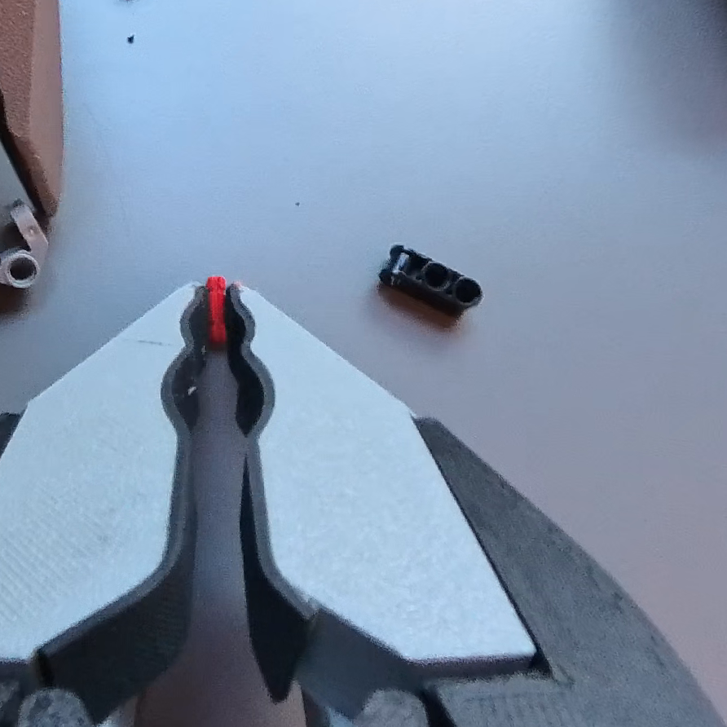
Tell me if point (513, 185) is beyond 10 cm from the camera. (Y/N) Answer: Y
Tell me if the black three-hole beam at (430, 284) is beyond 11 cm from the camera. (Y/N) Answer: Y
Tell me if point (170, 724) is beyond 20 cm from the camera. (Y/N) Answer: N
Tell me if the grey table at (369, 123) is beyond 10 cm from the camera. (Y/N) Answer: Y
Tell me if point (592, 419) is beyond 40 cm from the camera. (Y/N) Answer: N
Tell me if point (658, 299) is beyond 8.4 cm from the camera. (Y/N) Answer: Y
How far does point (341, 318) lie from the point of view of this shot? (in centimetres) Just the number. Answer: 15.9
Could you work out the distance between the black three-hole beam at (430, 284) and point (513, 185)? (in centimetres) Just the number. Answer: 3.8
